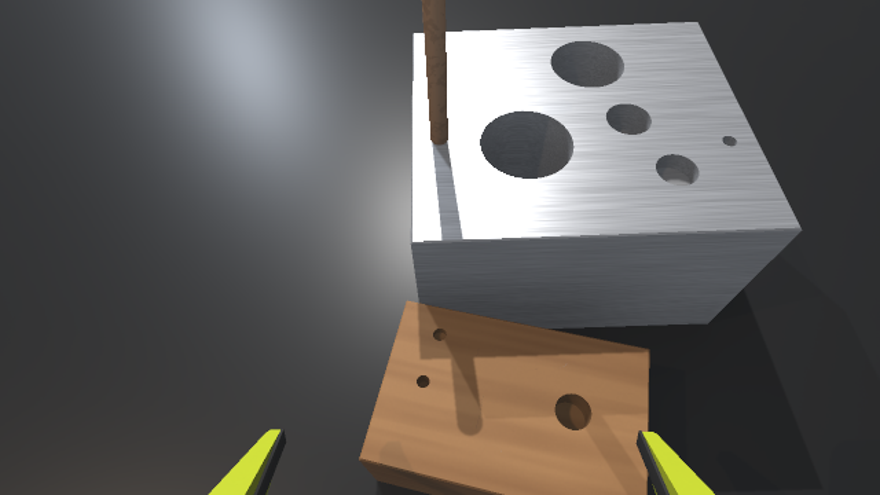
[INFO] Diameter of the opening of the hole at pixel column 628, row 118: 15 millimeters
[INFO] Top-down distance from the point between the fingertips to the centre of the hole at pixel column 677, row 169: 109 millimeters
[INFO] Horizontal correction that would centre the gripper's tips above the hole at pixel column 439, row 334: 39 millimeters
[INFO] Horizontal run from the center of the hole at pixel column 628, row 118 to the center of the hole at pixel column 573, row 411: 95 millimeters
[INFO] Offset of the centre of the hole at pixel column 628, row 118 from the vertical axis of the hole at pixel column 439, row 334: 94 millimeters
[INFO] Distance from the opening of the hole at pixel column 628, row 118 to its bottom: 12 millimeters
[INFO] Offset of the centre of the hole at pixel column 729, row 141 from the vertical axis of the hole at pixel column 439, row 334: 111 millimeters
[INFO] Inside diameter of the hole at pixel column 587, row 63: 27 millimeters
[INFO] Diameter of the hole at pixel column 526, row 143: 31 millimeters
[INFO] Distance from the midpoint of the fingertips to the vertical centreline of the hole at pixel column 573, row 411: 37 millimeters
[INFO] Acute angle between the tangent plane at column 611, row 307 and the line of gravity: 0°
